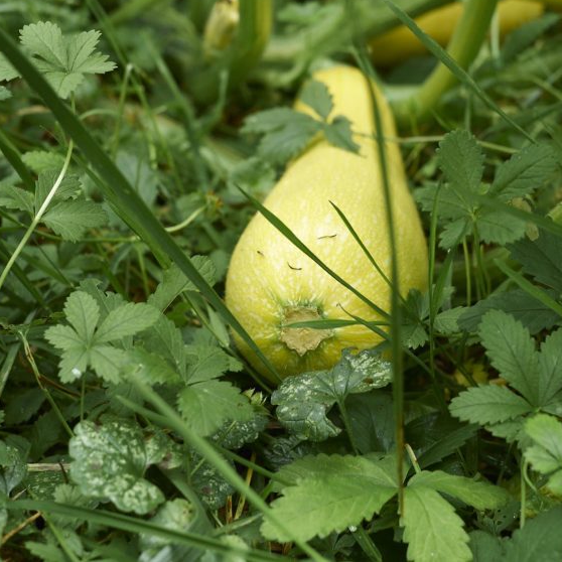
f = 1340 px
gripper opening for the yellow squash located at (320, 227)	7.3 cm.
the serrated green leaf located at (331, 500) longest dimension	4.5 cm.
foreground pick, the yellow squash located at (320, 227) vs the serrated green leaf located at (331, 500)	The serrated green leaf.
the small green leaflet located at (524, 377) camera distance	45.6 cm.
